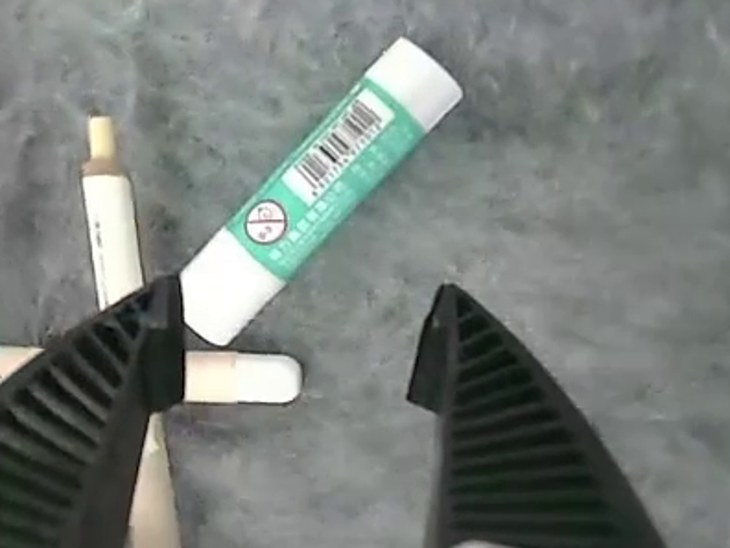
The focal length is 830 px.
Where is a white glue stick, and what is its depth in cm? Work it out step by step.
Position in the image: (404, 93)
Edges: (281, 164), (341, 221)
Span in the image = sqrt((341 - 281)**2 + (221 - 164)**2) = 83 px
Actual span ~ 1.9 cm
Distance from the camera = focal length * actual span / span in the image = 830 * 1.9 / 83 = 19.0 cm
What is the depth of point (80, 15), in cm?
22.2
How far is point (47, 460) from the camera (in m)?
0.092
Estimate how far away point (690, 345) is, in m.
0.181
